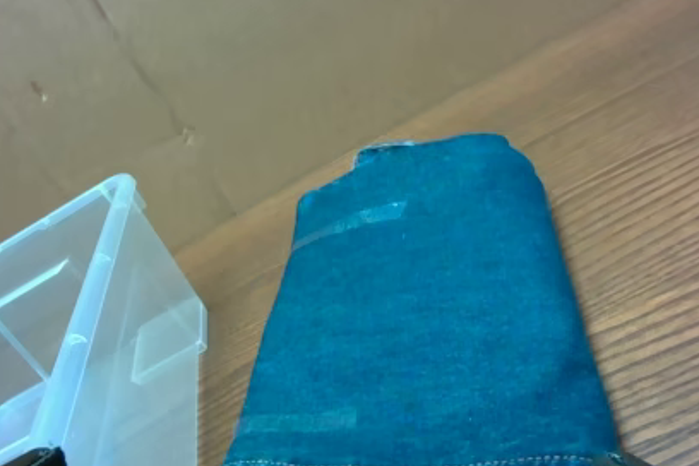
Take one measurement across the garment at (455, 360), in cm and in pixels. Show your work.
Actual size ~ 17.7 cm
Endpoints: (258, 359), (593, 362)
Size in the image = sqrt((593 - 258)**2 + (362 - 359)**2) = 335 px
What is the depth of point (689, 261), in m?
0.30
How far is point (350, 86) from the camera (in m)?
0.60
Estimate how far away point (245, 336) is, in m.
0.45
